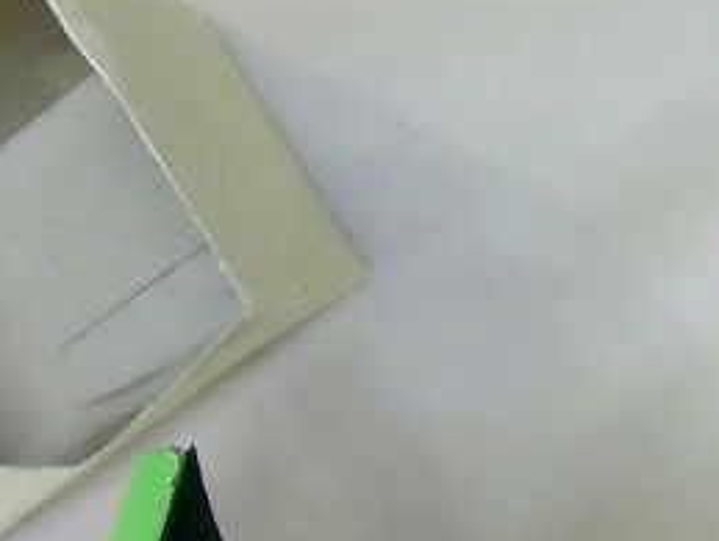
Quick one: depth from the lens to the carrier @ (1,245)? 26.7 centimetres.
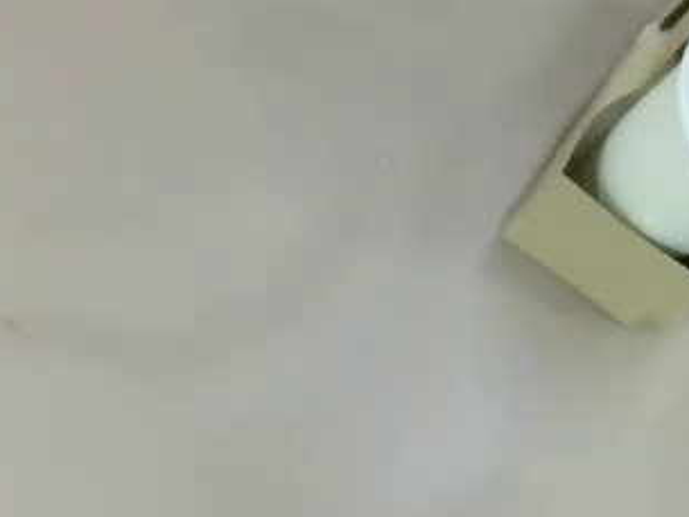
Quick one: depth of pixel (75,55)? 42.6 centimetres.
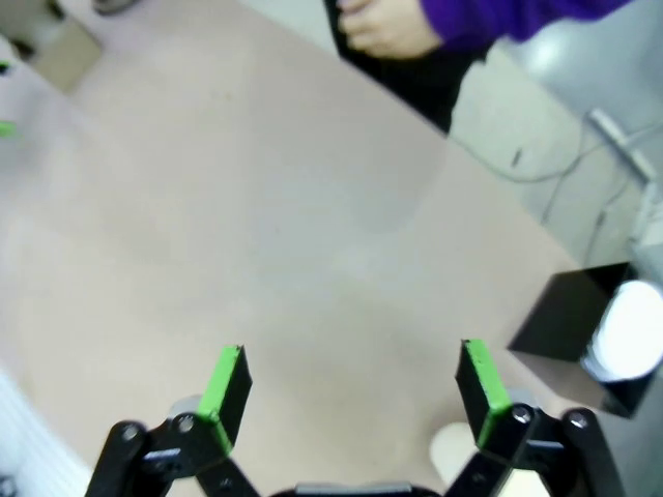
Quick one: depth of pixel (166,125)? 40.1 centimetres.
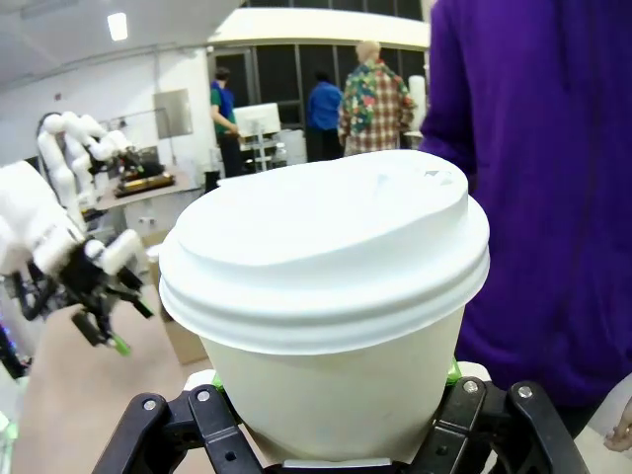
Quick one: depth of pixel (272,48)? 586.2 centimetres.
